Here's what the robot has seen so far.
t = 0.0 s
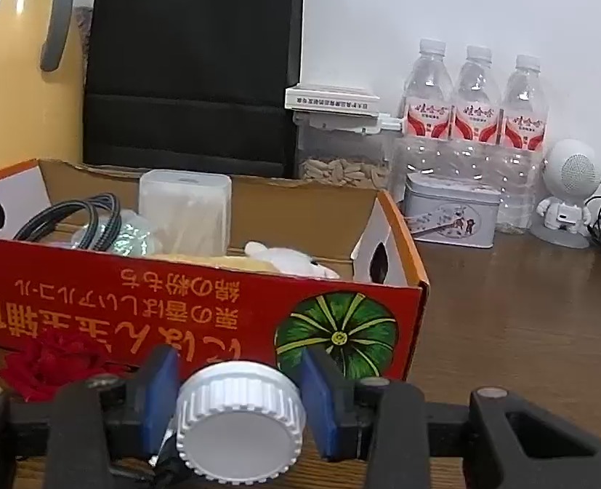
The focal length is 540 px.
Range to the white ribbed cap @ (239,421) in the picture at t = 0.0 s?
11.6 centimetres
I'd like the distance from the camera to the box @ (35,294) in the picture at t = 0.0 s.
25.8 centimetres
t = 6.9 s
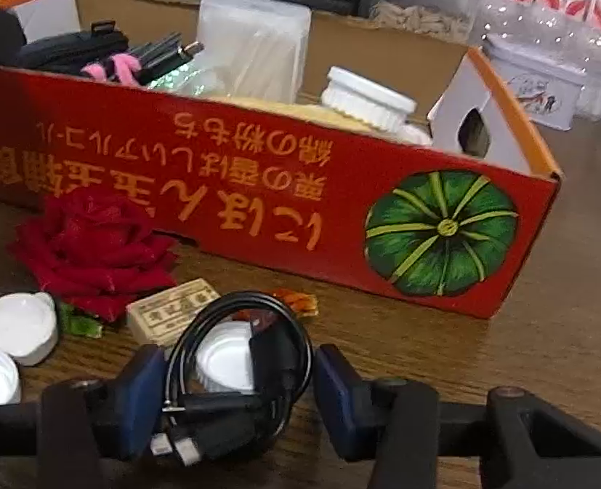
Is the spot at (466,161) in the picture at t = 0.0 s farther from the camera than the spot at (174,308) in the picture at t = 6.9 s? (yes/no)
Yes
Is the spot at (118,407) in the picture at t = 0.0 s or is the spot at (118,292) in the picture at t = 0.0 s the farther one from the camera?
The spot at (118,292) in the picture at t = 0.0 s
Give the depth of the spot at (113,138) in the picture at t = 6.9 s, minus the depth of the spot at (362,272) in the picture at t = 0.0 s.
-21.9 centimetres
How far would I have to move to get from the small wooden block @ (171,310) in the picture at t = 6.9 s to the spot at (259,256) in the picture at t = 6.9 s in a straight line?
5.4 centimetres
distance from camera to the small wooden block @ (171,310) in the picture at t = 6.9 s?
17.8 centimetres
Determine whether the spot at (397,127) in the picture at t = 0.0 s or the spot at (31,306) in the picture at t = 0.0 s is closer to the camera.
The spot at (31,306) in the picture at t = 0.0 s
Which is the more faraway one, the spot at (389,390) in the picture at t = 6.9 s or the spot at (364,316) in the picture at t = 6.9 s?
The spot at (364,316) in the picture at t = 6.9 s
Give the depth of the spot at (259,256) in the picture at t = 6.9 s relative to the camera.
22.2 centimetres
